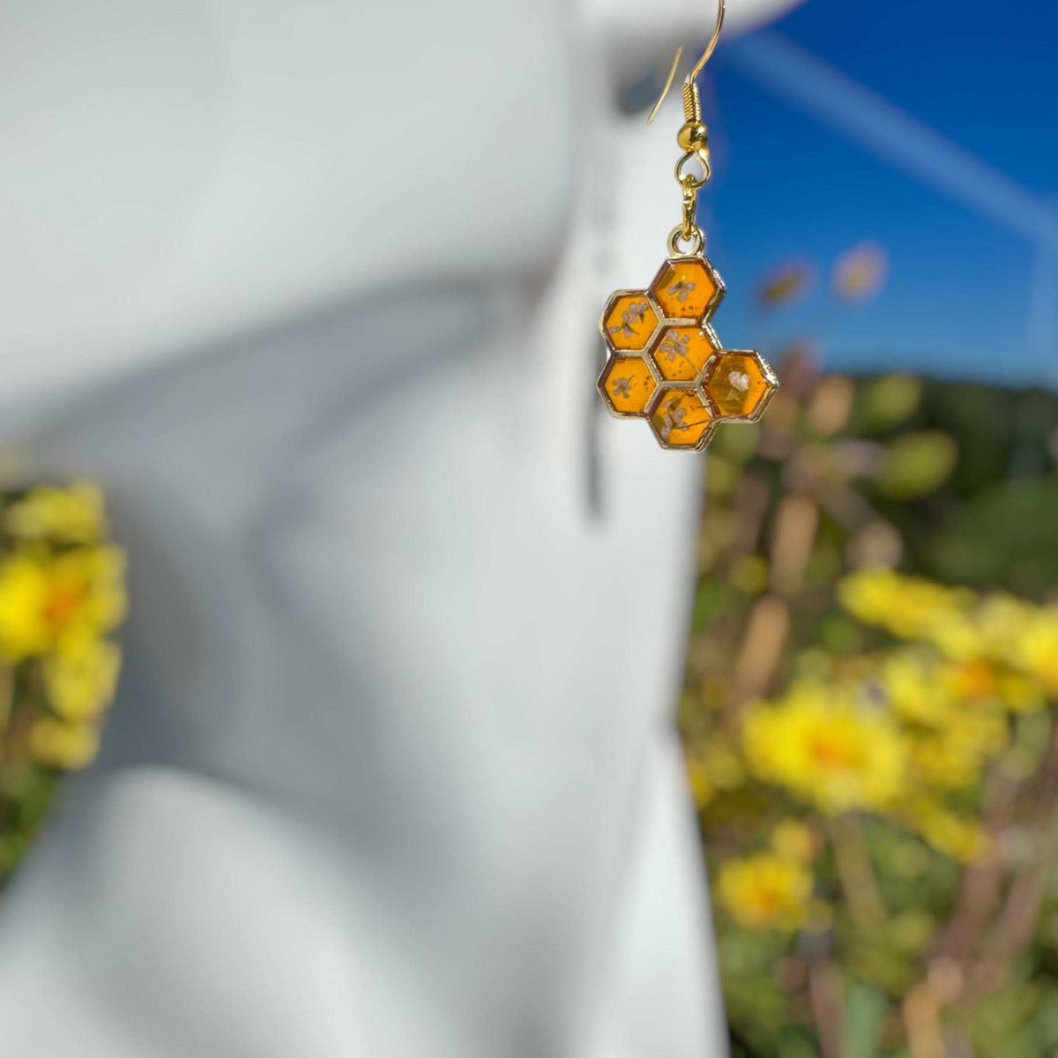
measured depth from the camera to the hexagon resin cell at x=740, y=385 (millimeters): 221
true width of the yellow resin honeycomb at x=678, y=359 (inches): 0.8
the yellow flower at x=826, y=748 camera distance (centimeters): 47.0
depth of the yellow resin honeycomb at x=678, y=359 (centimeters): 22.5
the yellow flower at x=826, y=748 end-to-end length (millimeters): 44
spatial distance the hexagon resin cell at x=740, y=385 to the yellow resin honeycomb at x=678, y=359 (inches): 0.4
